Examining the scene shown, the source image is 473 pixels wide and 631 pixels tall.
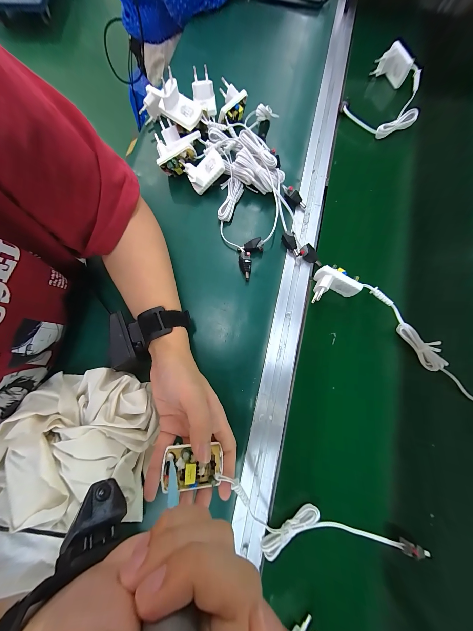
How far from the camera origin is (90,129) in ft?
0.72

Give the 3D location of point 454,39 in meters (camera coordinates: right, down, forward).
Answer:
(0.592, -0.749, 0.572)

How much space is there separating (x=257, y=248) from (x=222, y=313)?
11.4cm

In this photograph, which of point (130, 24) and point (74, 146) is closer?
point (74, 146)

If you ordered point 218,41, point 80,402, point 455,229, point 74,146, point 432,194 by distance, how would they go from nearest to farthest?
point 74,146 < point 80,402 < point 218,41 < point 432,194 < point 455,229

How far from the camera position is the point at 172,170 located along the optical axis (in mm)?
337

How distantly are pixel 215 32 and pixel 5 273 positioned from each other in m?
0.64

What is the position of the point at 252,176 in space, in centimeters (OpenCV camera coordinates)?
(2.5, -21.4, 32.4)

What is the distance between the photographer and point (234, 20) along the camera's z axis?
0.44m

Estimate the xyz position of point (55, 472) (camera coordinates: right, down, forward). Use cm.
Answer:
(-18.0, 15.6, 20.9)

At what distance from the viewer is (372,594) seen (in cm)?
51.9

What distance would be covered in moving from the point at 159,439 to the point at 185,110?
458 millimetres

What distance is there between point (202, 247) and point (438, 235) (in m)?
0.73

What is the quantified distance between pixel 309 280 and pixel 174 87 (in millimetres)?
346

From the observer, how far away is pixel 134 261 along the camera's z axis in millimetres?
276

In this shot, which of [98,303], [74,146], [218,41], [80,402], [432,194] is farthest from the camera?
[432,194]

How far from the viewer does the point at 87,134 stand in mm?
220

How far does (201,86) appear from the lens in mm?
365

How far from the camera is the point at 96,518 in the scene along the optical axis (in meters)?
0.15

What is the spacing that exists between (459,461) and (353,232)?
2.155 ft

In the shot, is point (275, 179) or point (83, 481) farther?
point (275, 179)

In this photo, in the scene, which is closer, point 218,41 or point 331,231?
point 218,41

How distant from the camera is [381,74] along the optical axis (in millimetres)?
420
